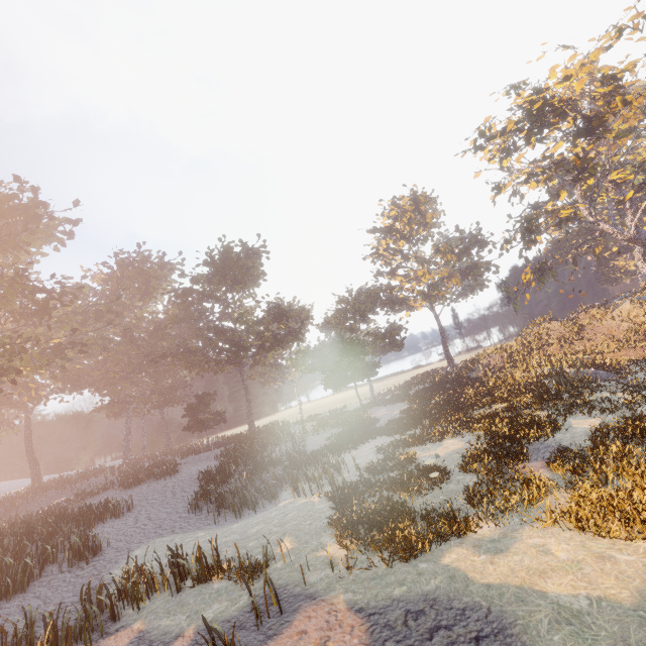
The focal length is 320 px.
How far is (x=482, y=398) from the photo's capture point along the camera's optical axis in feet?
83.1

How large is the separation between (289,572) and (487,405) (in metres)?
18.5

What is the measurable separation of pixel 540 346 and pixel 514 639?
3655 cm

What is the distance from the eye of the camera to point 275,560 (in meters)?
10.7

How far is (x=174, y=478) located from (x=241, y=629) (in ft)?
88.6

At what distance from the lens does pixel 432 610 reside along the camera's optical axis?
6.99 meters

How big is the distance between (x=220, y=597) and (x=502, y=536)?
331 inches

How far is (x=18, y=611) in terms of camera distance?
481 inches

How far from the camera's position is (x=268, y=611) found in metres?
8.50

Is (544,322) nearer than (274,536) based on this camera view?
No

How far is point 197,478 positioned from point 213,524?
38.4 ft

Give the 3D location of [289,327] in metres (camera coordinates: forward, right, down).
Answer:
(43.78, -4.58, 0.62)

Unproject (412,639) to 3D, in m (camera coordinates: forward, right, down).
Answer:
(6.44, 1.78, 6.31)

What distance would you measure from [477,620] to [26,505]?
175ft

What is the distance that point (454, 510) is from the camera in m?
10.9

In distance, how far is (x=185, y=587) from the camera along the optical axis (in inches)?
429

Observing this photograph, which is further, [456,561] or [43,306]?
[43,306]

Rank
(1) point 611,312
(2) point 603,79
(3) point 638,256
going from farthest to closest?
(3) point 638,256
(1) point 611,312
(2) point 603,79

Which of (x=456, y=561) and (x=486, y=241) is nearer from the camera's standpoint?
(x=456, y=561)

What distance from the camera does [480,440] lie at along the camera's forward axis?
1652 centimetres

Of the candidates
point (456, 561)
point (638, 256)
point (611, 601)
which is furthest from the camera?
point (638, 256)

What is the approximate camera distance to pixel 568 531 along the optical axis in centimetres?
822

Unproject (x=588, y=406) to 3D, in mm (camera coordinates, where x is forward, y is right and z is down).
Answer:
(16734, 13780, 4314)
